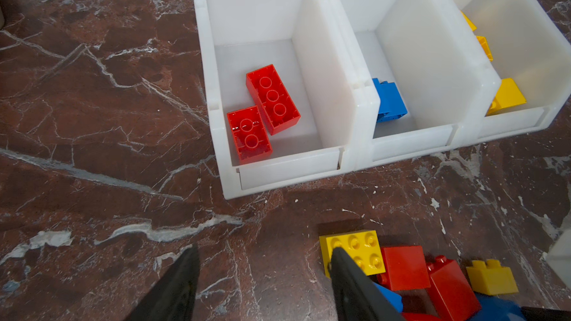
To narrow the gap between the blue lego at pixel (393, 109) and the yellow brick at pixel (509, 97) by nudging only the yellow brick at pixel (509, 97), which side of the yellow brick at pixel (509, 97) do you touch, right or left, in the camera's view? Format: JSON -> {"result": "right"}
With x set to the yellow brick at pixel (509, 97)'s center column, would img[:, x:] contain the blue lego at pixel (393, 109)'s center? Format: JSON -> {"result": "no"}
